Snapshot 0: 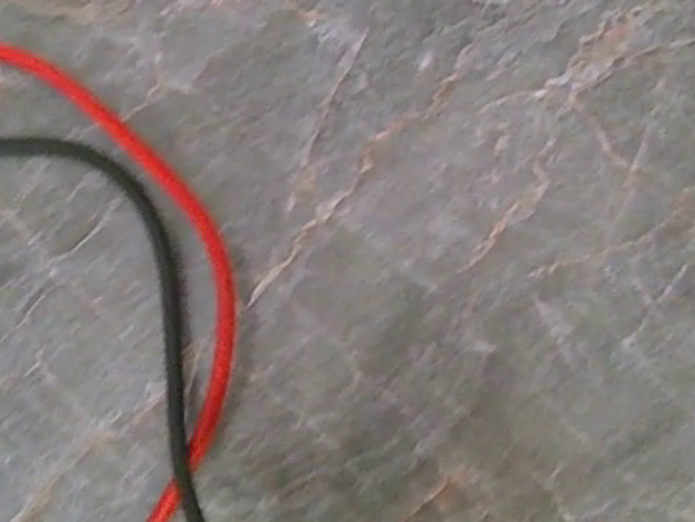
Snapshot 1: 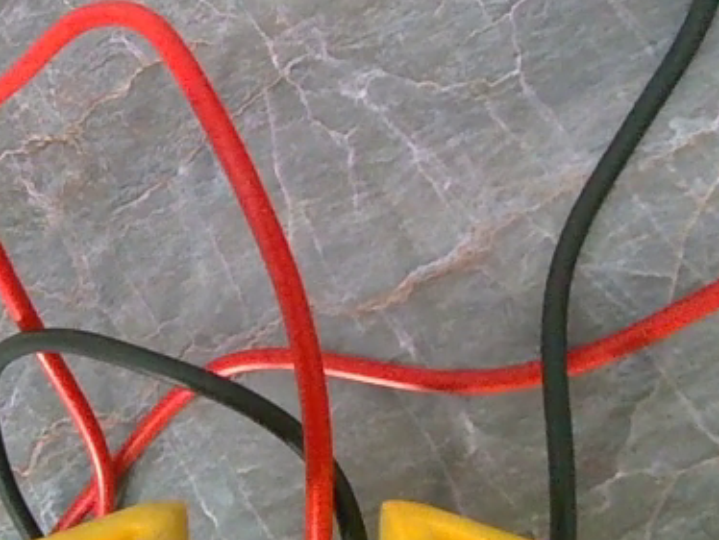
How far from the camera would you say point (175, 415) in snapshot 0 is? 13.5 centimetres.
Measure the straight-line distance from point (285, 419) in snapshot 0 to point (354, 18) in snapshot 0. 7.5 centimetres.
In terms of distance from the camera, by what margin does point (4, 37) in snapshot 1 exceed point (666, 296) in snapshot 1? 3.5 centimetres.
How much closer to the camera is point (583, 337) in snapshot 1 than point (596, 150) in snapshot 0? 2.5 centimetres.
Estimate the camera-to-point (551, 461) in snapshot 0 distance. 12.9 centimetres.
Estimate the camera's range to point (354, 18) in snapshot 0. 14.1 centimetres.
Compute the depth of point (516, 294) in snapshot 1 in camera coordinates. 11.2 centimetres.
